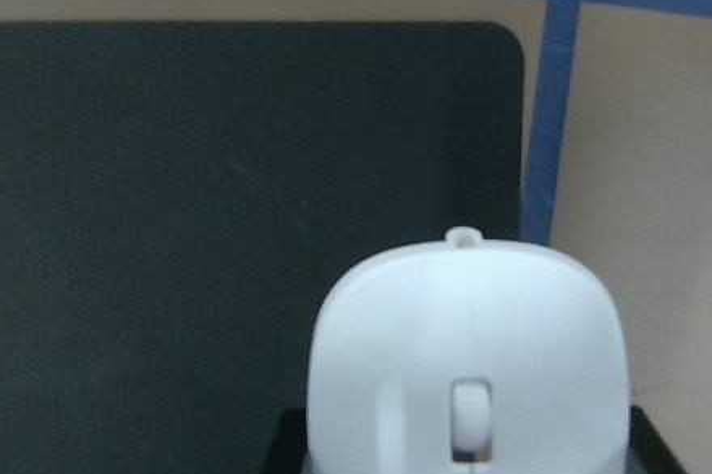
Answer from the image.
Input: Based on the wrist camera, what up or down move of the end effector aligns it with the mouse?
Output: up 24 millimeters
